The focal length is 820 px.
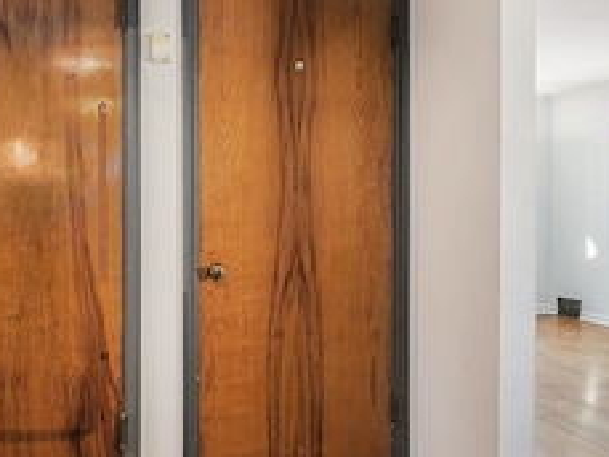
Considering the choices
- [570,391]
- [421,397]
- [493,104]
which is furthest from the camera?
[570,391]

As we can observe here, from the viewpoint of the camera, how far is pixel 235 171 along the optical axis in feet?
10.8

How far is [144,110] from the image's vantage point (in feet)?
10.5

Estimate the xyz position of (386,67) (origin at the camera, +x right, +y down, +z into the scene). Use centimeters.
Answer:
(35, -69, 347)

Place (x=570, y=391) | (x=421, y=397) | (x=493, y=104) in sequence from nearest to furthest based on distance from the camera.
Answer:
(x=493, y=104), (x=421, y=397), (x=570, y=391)

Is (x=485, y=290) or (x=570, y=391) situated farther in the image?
(x=570, y=391)

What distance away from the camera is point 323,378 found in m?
3.44

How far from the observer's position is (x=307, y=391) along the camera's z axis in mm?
3423

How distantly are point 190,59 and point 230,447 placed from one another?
1566 millimetres

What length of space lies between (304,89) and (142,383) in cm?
135

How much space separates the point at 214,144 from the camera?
10.7 ft

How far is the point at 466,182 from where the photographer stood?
306cm

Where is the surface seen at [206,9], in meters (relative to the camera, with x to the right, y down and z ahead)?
(-0.39, -0.88, 3.24)

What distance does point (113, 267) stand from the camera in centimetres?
316

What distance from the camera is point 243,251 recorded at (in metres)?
3.33

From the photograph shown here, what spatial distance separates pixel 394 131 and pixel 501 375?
3.79 ft

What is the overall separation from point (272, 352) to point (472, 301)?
2.81 ft

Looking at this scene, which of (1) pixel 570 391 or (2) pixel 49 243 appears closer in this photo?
(2) pixel 49 243

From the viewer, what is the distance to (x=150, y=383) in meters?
3.25

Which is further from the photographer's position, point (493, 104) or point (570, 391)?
point (570, 391)

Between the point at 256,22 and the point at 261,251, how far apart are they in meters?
0.93

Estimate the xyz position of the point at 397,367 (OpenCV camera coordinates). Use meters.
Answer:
(0.40, 0.60, 3.54)

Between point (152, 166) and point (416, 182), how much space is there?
111 centimetres
